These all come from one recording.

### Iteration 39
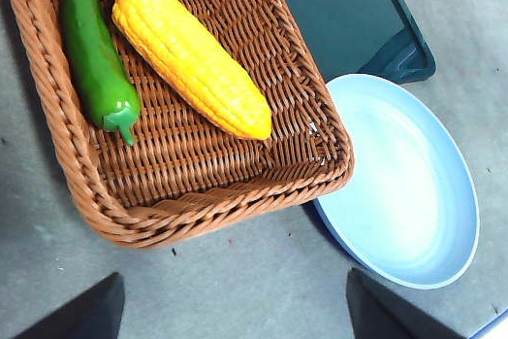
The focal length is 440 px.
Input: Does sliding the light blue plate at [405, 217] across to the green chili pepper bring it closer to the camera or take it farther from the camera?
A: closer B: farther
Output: A
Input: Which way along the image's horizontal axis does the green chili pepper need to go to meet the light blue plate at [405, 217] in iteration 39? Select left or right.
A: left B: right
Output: B

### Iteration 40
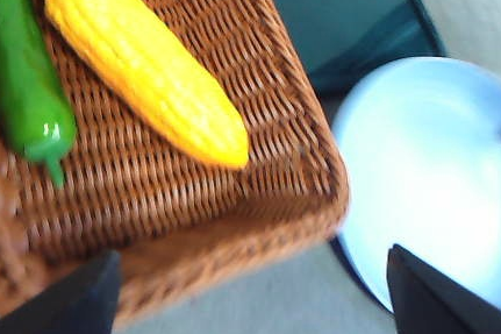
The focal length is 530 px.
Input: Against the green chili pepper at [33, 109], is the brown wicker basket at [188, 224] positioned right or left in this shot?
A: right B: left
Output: A
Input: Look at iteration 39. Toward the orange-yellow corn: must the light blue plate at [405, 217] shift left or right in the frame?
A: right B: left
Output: B
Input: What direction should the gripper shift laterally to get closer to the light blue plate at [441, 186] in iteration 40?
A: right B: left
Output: A
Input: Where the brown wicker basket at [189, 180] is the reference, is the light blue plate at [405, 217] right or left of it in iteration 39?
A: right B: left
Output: A
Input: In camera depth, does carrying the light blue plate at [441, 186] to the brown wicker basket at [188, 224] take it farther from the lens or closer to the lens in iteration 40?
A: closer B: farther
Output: A
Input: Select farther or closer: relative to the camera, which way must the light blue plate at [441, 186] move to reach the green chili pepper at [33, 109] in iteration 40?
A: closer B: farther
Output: A
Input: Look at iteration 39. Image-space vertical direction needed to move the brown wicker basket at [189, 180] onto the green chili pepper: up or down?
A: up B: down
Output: A
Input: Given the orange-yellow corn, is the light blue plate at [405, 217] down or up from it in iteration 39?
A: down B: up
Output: A
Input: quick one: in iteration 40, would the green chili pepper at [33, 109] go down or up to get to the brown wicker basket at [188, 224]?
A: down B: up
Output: A
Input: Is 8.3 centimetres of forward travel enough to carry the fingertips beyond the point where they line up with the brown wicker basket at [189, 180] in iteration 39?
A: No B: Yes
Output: A
